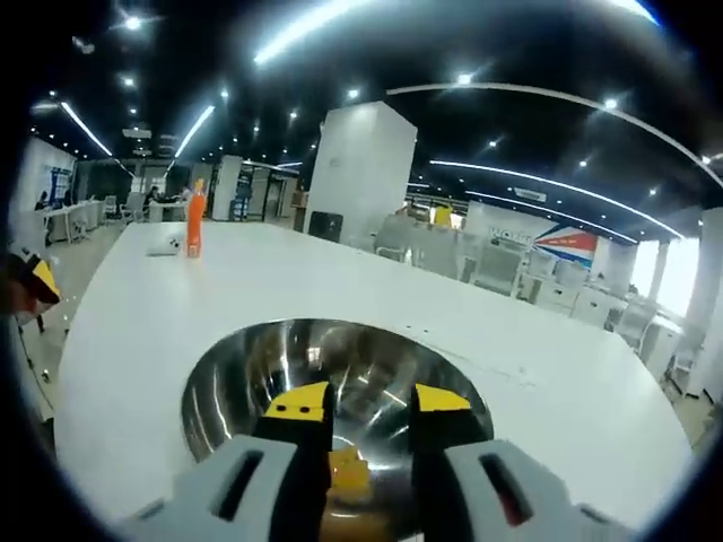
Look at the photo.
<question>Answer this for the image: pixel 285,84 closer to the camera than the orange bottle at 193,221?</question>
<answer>Nope</answer>
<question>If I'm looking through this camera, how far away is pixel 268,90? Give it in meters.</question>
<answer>2.726 m</answer>
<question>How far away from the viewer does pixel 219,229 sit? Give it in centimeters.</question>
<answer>119.3 cm</answer>
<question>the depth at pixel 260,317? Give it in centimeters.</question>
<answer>38.7 cm</answer>
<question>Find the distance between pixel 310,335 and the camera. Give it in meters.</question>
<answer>0.209 m</answer>
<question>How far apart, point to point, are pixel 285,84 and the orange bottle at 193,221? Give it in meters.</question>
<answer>3.459 m</answer>
